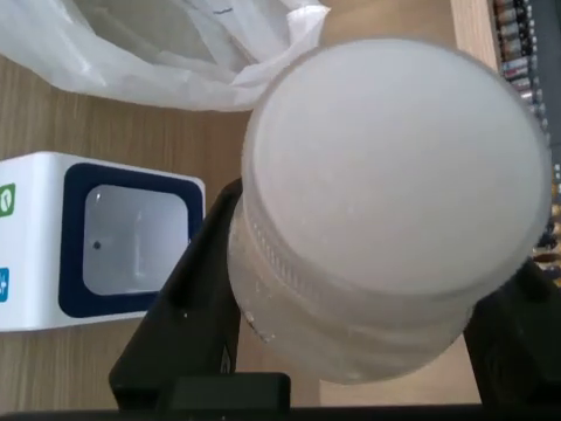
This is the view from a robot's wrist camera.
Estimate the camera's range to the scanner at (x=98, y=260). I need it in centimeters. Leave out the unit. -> 23.7
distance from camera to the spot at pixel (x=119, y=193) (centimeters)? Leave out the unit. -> 24.9
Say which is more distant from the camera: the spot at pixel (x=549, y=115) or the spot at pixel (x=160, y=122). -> spot at pixel (x=549, y=115)
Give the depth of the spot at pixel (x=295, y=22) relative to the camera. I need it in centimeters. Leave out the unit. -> 37.7
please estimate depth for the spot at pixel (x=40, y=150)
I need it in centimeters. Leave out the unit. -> 25.4
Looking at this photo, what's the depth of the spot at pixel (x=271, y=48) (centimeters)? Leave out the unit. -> 40.8
